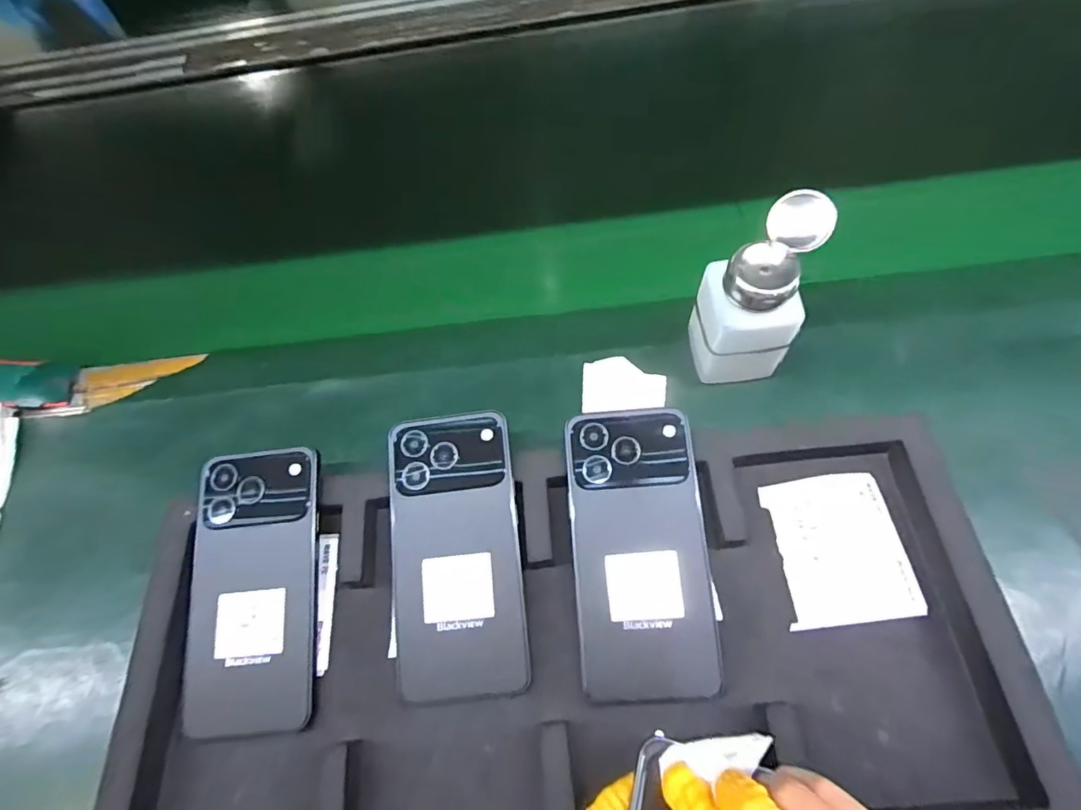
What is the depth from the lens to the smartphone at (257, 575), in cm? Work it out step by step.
Opposite edges: (252, 453), (248, 736)
True size parallel to the image plane: about 16.9 cm
Size in the image = sqrt((252 - 248)^2 + (736 - 453)^2) = 283 px
Focal length: about 550 px
Distance from the camera = focal length * true size / size in the image = 550 * 16.9 / 283 = 32.8 cm
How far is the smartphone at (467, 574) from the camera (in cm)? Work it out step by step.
Opposite edges: (442, 418), (465, 698)
True size parallel to the image plane: about 16.7 cm
Size in the image = sqrt((465 - 442)^2 + (698 - 418)^2) = 281 px
Distance from the camera = focal length * true size / size in the image = 550 * 16.7 / 281 = 32.7 cm
